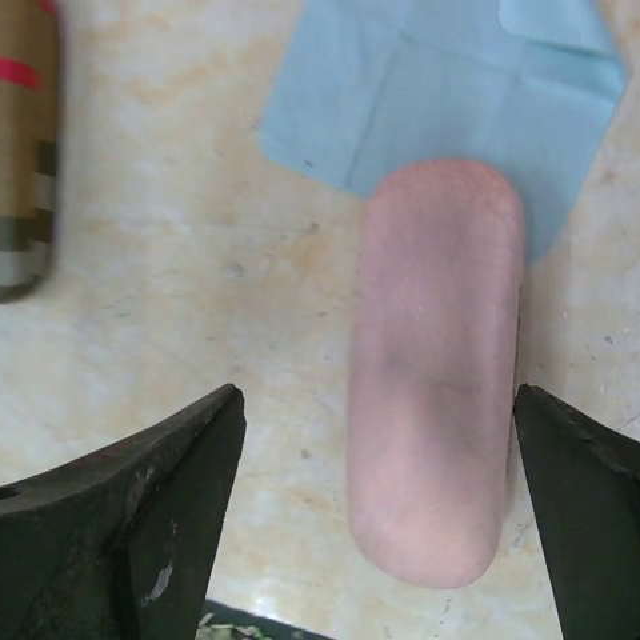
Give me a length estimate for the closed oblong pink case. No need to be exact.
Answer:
About 6 inches.
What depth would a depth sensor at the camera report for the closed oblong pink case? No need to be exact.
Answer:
Maybe 7 inches.
